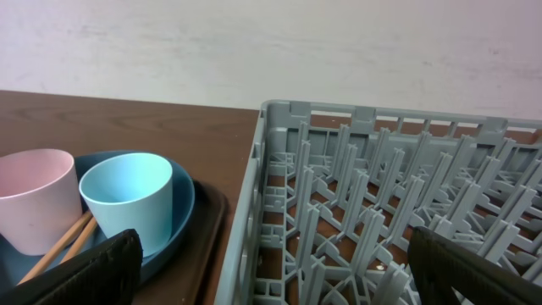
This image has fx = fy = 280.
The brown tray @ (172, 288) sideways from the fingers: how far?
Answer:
Left: 87 millimeters
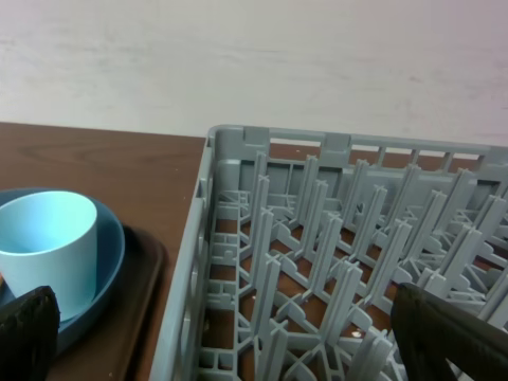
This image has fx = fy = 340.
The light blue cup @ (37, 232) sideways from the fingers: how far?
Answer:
Left: 147 millimeters
